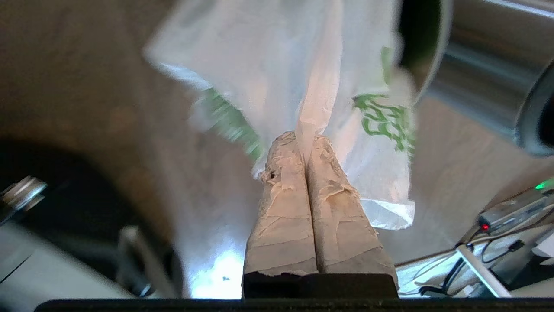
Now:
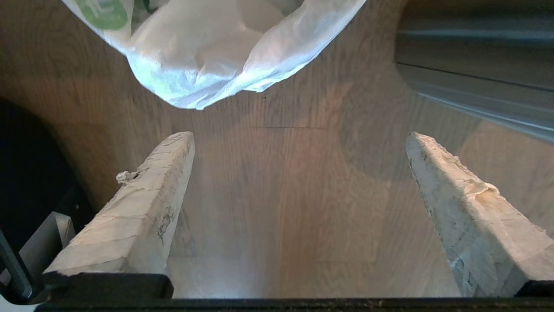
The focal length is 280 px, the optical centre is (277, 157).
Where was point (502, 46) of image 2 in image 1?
[450, 71]
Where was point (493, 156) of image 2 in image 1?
[435, 116]
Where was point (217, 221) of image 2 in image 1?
[238, 203]
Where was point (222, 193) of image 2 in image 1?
[241, 182]
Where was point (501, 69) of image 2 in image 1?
[449, 86]
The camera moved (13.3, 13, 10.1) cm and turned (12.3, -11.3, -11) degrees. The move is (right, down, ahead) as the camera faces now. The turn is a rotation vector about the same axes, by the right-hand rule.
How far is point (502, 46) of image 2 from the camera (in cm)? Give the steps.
Same point in image 1: (450, 71)
Lens distortion: small
Corrected for the turn = (450, 71) rotated by (-12.3, 11.3, 11) degrees = (540, 169)
Disparity in y = 169 − 46 = 123 px
Pixels from centre = 169 − 157 = 12 px
Depth = (focal length × move down − pixels from centre × move ahead) ÷ disparity = (280 × 13 − 12 × 10.1) ÷ 123 = (3640 − 121.2) ÷ 123 = 3518.8 ÷ 123 = 28.6 cm
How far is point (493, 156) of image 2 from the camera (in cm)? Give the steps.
Same point in image 1: (435, 116)
Lens distortion: small
Corrected for the turn = (435, 116) rotated by (-12.3, 11.3, 11) degrees = (519, 216)
Disparity in y = 216 − 156 = 60 px
Pixels from centre = 216 − 157 = 59 px
Depth = (focal length × move down − pixels from centre × move ahead) ÷ disparity = (280 × 13 − 59 × 10.1) ÷ 60 = (3640 − 595.9) ÷ 60 = 3044.1 ÷ 60 = 50.7 cm
